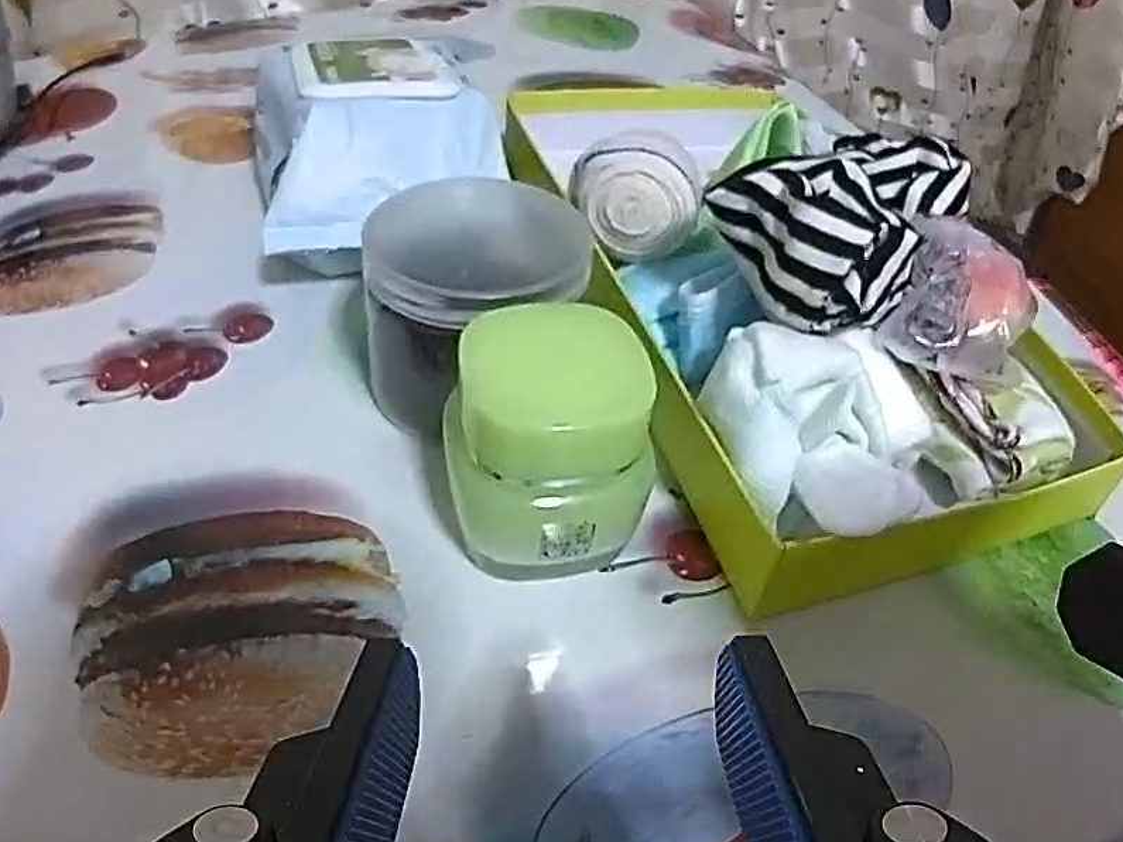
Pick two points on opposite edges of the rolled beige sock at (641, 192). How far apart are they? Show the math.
True size ≈ 4.7 cm
Edge pixels: (603, 140), (680, 245)
Size in the image = √((680 − 603)² + (245 − 140)²) = 130 px
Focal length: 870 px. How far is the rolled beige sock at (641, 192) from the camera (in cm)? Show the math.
Distance = focal length × true size ÷ size in the image = 870 × 4.7 ÷ 130 = 31.5 cm
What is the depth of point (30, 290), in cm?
31.4
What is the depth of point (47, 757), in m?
0.182
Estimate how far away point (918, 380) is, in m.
0.265
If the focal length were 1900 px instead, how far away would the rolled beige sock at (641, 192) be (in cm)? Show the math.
Distance = focal length × true size ÷ size in the image = 1900 × 4.7 ÷ 130 = 68.7 cm
